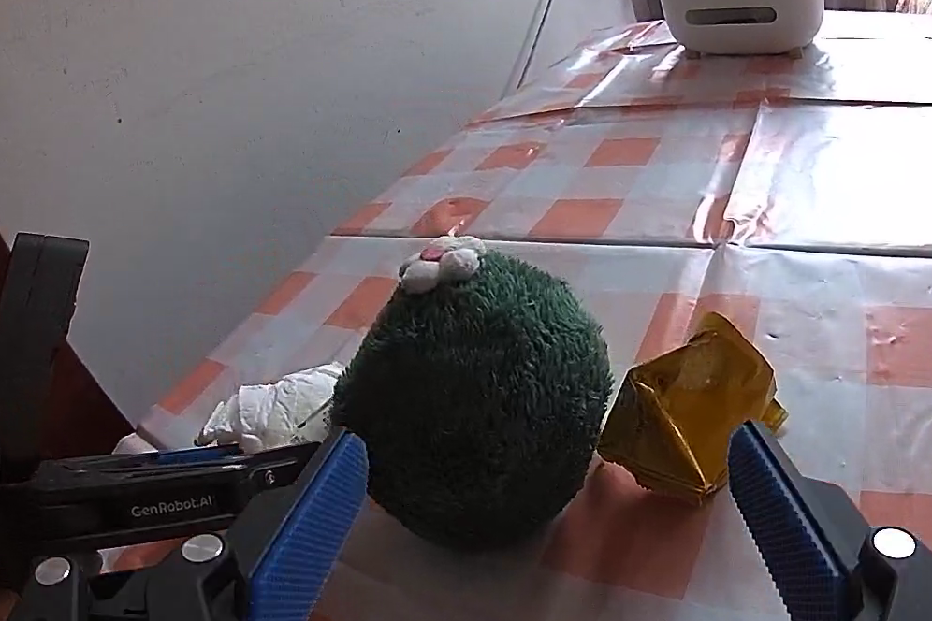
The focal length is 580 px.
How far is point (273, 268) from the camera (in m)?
0.651
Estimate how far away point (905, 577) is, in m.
0.062
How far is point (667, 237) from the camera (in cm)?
35.8
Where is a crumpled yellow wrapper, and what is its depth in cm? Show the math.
Pixel: (692, 419)
Opposite edges: (631, 474), (755, 347)
Size in the image = √((755 − 631)² + (474 − 347)²) = 177 px
Actual size ≈ 6.5 cm
Depth = focal length × actual size / size in the image = 580 × 6.5 / 177 = 21.3 cm
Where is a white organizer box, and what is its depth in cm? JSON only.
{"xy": [739, 7], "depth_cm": 58.3}
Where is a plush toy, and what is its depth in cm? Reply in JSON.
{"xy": [482, 400], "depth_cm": 17.4}
